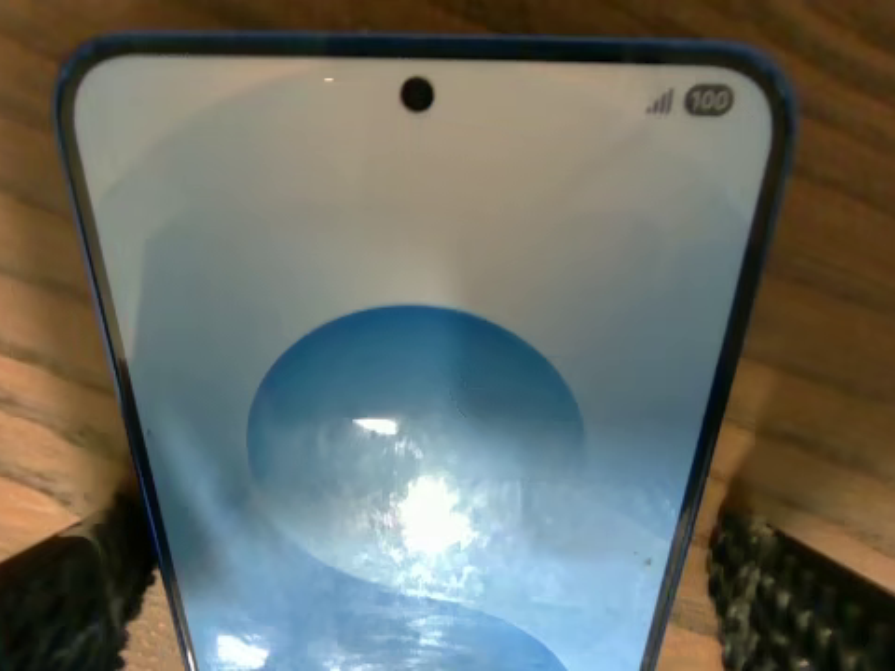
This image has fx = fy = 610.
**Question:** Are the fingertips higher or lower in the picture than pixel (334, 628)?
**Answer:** higher

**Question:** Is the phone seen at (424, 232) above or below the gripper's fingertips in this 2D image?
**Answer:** above

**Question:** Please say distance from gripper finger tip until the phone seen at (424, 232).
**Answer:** 0.053 m

